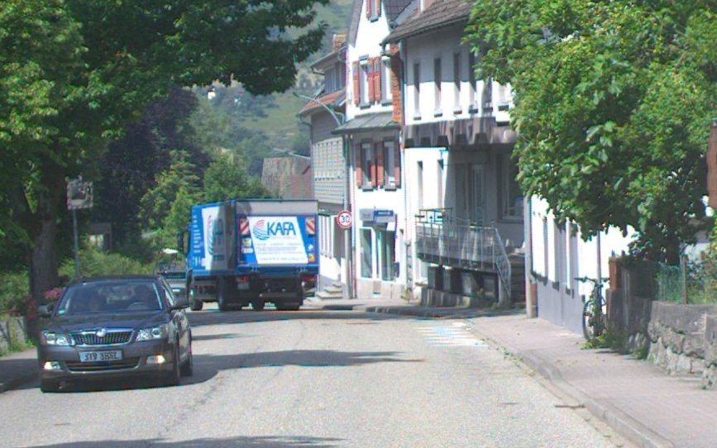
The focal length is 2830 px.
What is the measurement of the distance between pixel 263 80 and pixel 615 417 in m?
42.5

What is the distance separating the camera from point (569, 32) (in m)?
41.0

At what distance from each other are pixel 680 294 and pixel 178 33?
31822mm

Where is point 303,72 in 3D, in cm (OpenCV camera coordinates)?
(-135, -370, 7001)

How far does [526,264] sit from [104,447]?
46.6 metres

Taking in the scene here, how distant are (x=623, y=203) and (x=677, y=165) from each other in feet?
5.91

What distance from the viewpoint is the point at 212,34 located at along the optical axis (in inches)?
2608

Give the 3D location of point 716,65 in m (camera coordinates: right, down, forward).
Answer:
(4.66, -2.05, 36.85)

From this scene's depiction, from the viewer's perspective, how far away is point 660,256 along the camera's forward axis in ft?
135

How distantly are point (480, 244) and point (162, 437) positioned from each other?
166 feet

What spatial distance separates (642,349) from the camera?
1584 inches

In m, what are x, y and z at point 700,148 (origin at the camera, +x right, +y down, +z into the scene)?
(4.31, -0.95, 35.69)

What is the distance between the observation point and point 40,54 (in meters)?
52.0

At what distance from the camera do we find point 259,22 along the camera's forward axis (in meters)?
66.8

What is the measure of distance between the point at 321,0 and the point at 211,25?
160 inches

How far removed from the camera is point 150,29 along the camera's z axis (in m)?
66.4

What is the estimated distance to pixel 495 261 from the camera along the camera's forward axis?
244 feet

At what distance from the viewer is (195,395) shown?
33.0m
